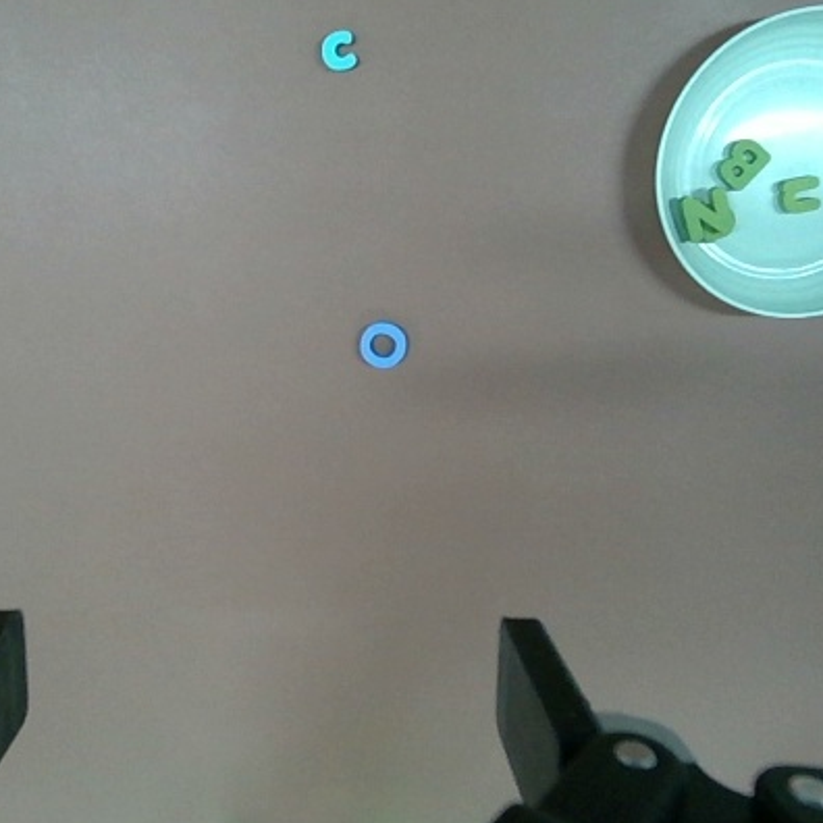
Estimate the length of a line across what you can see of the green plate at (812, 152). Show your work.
Physical span ≈ 19.7 cm
Edges: (812, 7), (812, 314)
Span in pixels = 314 − 7 = 307 px
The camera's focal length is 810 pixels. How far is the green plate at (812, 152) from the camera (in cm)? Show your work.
Depth = focal length × physical span ÷ span in pixels = 810 × 19.7 ÷ 307 = 52.0 cm
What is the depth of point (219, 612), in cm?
63.0
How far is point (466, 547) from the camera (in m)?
0.611
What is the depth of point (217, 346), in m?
0.584
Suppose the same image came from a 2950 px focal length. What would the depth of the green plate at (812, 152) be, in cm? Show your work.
Depth = focal length × physical span ÷ span in pixels = 2950 × 19.7 ÷ 307 = 189.3 cm
